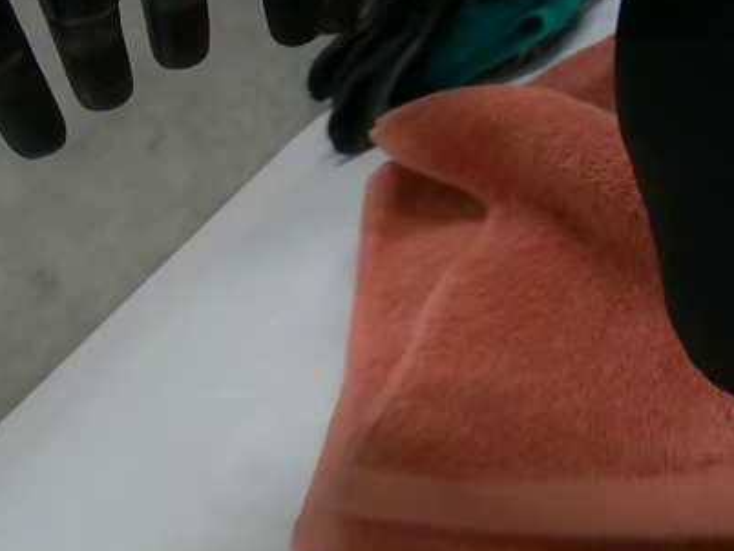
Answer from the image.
I need to know which of point (8, 473) and point (106, 159) is farther from the camera. point (106, 159)
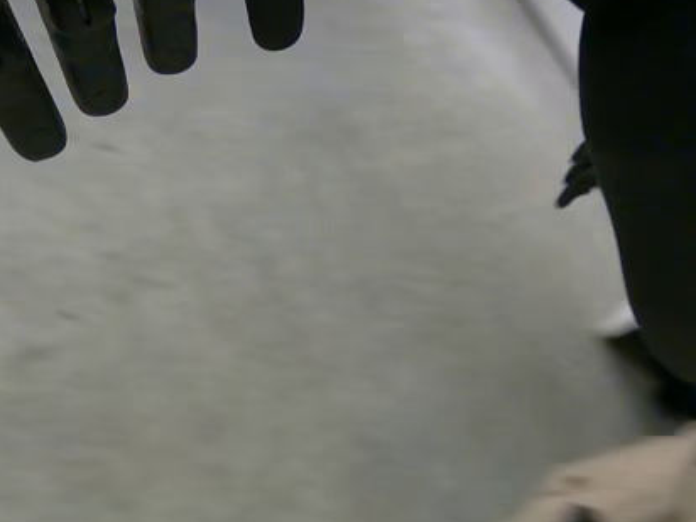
I need to know which of point (485, 85) and point (475, 456) is farther from the camera. point (485, 85)
